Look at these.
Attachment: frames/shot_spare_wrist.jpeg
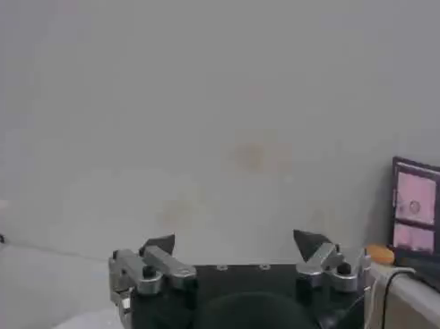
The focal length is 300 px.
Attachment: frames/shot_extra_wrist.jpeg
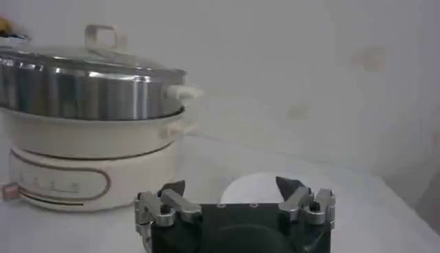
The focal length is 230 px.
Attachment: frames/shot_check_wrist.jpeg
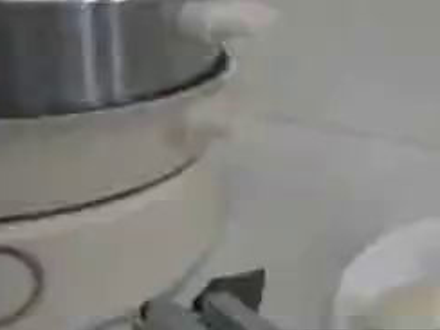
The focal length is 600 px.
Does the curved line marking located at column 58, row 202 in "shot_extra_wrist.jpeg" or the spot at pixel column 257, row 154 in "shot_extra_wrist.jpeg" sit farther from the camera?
spot at pixel column 257, row 154 in "shot_extra_wrist.jpeg"
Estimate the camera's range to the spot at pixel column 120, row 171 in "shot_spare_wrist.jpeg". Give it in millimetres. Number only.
685
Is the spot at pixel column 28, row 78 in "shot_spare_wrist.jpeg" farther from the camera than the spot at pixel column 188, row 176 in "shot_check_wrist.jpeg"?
Yes
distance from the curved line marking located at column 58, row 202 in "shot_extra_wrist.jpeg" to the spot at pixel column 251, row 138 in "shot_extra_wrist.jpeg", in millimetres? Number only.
530
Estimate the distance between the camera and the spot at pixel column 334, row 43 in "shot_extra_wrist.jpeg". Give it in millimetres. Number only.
613
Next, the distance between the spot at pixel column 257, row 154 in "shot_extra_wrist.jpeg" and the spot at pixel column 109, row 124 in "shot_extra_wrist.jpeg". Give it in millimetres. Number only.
470
